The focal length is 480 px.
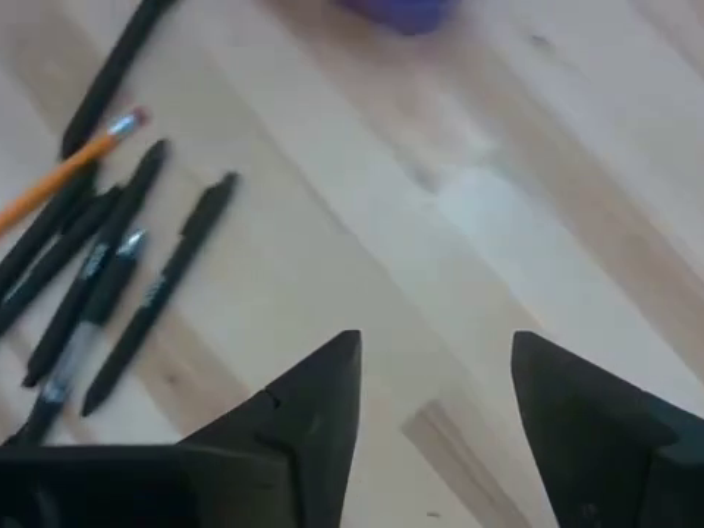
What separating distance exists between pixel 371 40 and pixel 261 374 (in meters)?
0.19

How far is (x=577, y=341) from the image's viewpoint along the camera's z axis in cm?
23.4

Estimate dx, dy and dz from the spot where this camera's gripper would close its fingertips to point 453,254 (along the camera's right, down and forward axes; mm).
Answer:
(33, -24, 137)

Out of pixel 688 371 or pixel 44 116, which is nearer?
pixel 688 371

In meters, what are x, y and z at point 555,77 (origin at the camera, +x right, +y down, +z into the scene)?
(0.110, -0.101, 0.248)

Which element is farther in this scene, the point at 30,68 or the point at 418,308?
the point at 30,68

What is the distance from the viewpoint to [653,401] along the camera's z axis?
0.07 meters

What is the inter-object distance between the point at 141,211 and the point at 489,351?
0.20 metres

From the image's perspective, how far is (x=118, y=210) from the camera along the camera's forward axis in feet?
0.85

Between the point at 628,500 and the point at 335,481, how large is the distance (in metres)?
0.05

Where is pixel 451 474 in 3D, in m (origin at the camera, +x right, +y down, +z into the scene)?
(0.050, 0.106, 0.235)

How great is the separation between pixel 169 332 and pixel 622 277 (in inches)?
9.35

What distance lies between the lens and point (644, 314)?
9.12 inches

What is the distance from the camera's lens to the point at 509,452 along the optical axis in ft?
0.76

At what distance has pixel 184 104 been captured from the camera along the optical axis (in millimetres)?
268

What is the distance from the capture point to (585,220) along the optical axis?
239 mm

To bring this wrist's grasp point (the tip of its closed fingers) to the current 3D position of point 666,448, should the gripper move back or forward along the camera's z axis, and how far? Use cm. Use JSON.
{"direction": "back", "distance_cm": 5.3}

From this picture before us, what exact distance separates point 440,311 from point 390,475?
8.6cm

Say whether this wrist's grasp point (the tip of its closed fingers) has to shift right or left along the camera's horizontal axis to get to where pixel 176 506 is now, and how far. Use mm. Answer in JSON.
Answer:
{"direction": "left", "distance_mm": 33}

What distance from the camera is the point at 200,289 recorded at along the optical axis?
25.7 centimetres

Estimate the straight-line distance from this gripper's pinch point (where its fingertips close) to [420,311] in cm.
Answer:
13.7

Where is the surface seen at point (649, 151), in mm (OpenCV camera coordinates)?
(158, -60, 239)

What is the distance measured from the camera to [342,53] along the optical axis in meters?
0.26

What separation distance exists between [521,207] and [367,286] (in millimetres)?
91

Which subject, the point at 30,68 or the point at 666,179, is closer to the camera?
the point at 666,179
